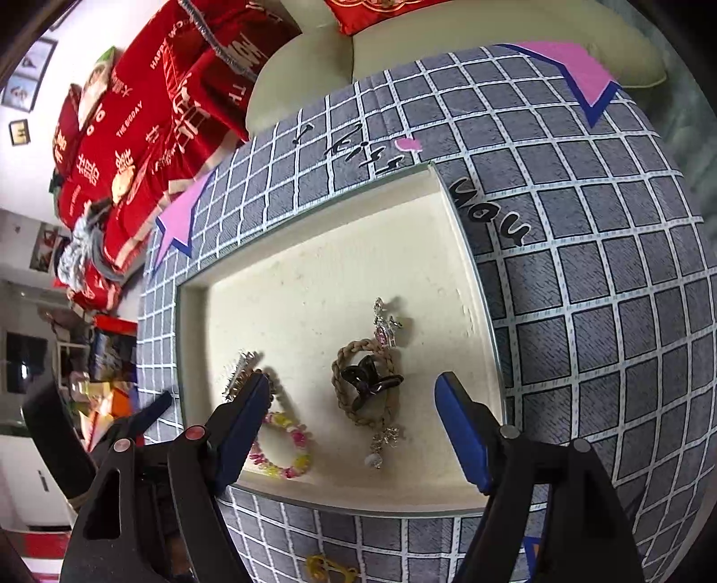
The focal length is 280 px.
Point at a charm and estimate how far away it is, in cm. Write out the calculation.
Location: (362, 375)
Edge pixels: (359, 362), (377, 393)
Span in the image = √((377 − 359)² + (393 − 362)²) = 36 px
Actual span ≈ 2.2 cm
Depth = focal length × actual span / span in the image = 280 × 2.2 / 36 = 17.1 cm
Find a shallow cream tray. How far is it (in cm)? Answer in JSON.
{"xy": [295, 294], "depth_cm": 22.3}
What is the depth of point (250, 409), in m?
0.09
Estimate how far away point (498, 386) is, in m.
0.12
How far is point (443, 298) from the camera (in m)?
0.17
